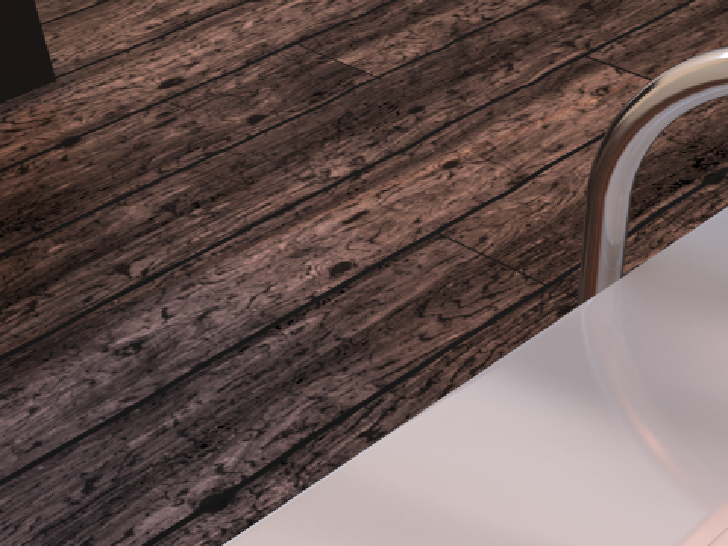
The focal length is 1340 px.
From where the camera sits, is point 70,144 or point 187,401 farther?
point 70,144

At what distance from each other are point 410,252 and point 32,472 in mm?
628

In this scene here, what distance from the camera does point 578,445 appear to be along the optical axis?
0.59 m

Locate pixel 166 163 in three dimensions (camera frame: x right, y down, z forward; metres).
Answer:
(-0.31, -0.17, 2.19)

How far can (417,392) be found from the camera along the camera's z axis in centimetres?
168

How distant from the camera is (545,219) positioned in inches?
78.6

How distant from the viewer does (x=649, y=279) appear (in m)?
0.69

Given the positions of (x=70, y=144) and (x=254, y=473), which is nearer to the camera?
(x=254, y=473)

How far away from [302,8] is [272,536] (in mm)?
2188

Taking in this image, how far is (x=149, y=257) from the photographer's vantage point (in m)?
1.97

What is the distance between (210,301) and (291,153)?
0.41 metres

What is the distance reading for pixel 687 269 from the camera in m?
0.70

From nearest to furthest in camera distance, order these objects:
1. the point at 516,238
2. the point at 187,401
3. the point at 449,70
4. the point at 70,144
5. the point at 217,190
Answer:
the point at 187,401, the point at 516,238, the point at 217,190, the point at 70,144, the point at 449,70

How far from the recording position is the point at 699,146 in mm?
2150

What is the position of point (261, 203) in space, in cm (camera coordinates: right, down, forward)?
(-15, -10, 207)

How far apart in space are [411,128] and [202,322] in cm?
59

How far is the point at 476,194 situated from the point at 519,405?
1.46 meters

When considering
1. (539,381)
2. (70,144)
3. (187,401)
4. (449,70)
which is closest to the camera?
(539,381)

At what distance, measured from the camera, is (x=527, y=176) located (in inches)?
82.6

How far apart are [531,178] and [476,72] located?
1.23 ft

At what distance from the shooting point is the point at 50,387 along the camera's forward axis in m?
1.73

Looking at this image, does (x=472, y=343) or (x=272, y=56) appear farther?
(x=272, y=56)

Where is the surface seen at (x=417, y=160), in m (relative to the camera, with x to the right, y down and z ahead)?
(0.09, -0.18, 2.16)
